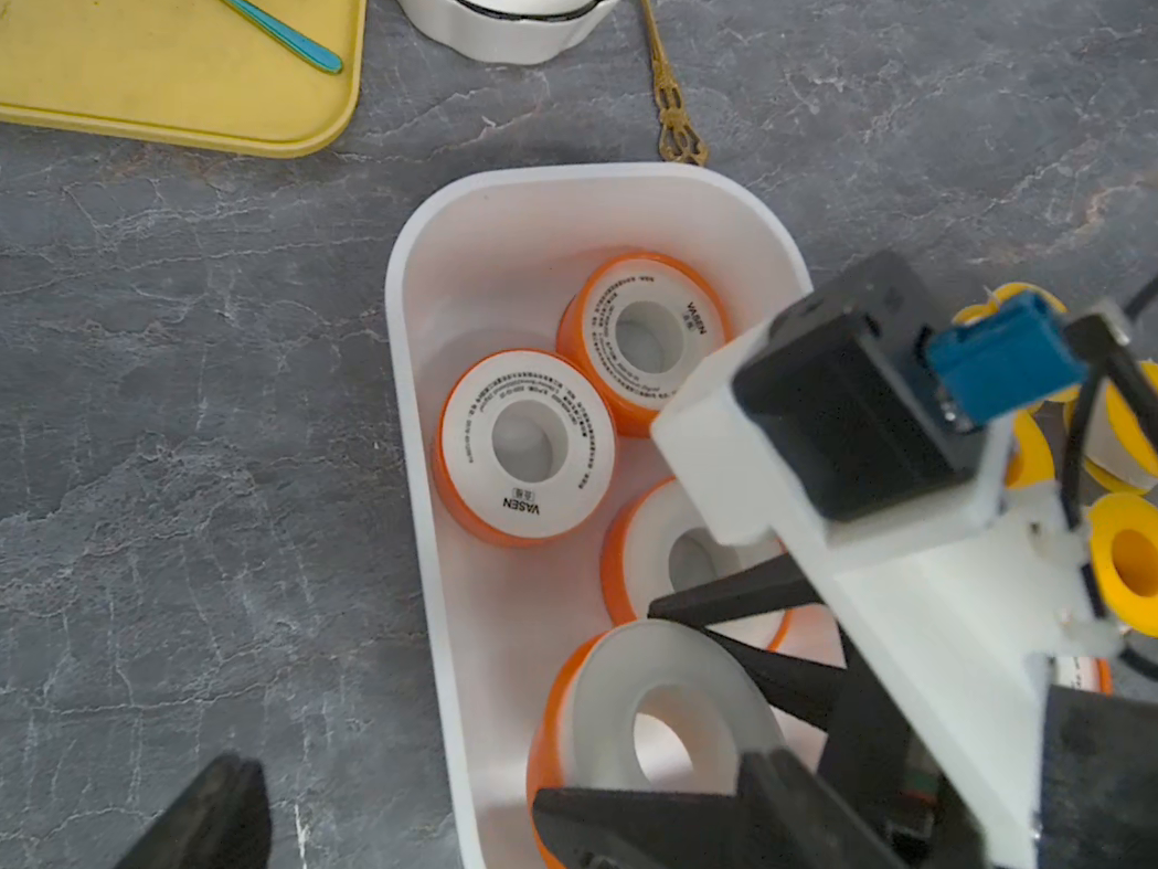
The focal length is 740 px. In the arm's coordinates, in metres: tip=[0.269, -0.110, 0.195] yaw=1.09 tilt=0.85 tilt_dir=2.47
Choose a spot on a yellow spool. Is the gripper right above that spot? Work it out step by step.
Yellow spool: at (1141, 557)
Spot straight below the gripper: (385, 707)
Error right in the image ≈ 0.335 m
Error up in the image ≈ 0.054 m
Image right, in the arm's axes = (cos(yaw), sin(yaw)) = (cos(1.09), sin(1.09)) = (0.462, 0.887)
Image up, in the arm's axes = (-sin(yaw), cos(yaw)) = (-0.887, 0.462)
Move = error right × image right + error up × image up = 0.335 × (0.462, 0.887) + 0.054 × (-0.887, 0.462) = (0.107, 0.322) m
Goal = tip + move = (0.269, -0.110) + (0.107, 0.322) = (0.376, 0.212) m
Length of the move = √(0.107² + 0.322²) = 0.339 m
Lined up (within 0.02 m)? 0.339 ≥ 0.02, so no
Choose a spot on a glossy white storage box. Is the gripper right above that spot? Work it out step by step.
Glossy white storage box: at (495, 257)
Spot straight below the gripper: (385, 707)
Error right in the image ≈ 0.036 m
Error up in the image ≈ 0.162 m
Image right, in the arm's axes = (cos(yaw), sin(yaw)) = (cos(1.09), sin(1.09)) = (0.462, 0.887)
Image up, in the arm's axes = (-sin(yaw), cos(yaw)) = (-0.887, 0.462)
Move = error right × image right + error up × image up = 0.036 × (0.462, 0.887) + 0.162 × (-0.887, 0.462) = (-0.127, 0.107) m
Goal = tip + move = (0.269, -0.110) + (-0.127, 0.107) = (0.142, -0.003) m
Length of the move = √((-0.127)² + 0.107²) = 0.166 m
Lined up (within 0.02 m)? 0.166 ≥ 0.02, so no
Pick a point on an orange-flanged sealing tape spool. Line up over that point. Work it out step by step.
Orange-flanged sealing tape spool: at (641, 326)
Spot straight below the gripper: (385, 707)
Error right in the image ≈ 0.103 m
Error up in the image ≈ 0.143 m
Image right, in the arm's axes = (cos(yaw), sin(yaw)) = (cos(1.09), sin(1.09)) = (0.462, 0.887)
Image up, in the arm's axes = (-sin(yaw), cos(yaw)) = (-0.887, 0.462)
Move = error right × image right + error up × image up = 0.103 × (0.462, 0.887) + 0.143 × (-0.887, 0.462) = (-0.079, 0.157) m
Goal = tip + move = (0.269, -0.110) + (-0.079, 0.157) = (0.190, 0.047) m
Length of the move = √((-0.079)² + 0.157²) = 0.176 m
Lined up already (within 0.02 m)? 0.176 ≥ 0.02, so no
